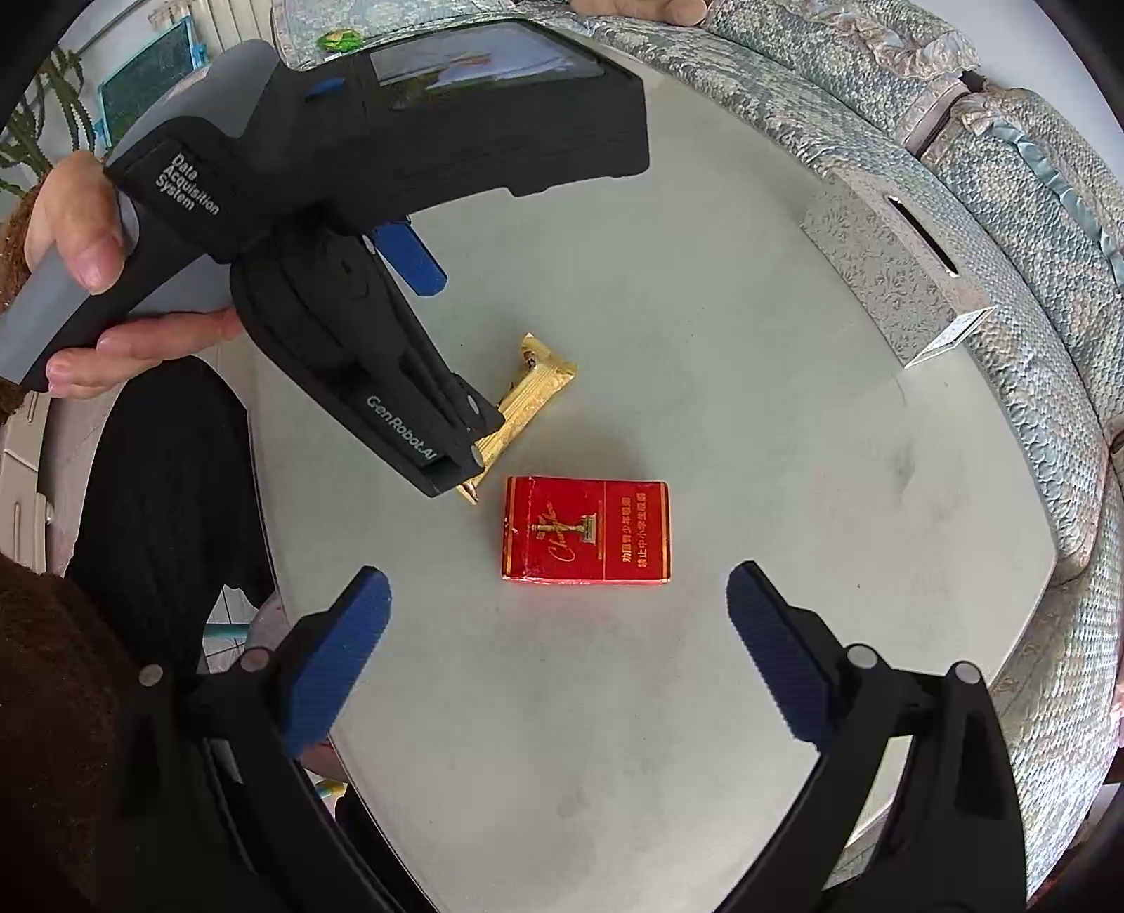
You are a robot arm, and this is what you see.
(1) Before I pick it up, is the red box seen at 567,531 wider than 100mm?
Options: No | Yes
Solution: No
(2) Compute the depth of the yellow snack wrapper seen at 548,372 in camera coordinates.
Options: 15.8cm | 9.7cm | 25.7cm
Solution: 25.7cm
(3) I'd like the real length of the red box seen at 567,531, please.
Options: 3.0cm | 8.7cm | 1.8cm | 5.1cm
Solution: 8.7cm
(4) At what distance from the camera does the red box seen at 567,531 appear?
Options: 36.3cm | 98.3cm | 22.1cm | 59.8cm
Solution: 22.1cm
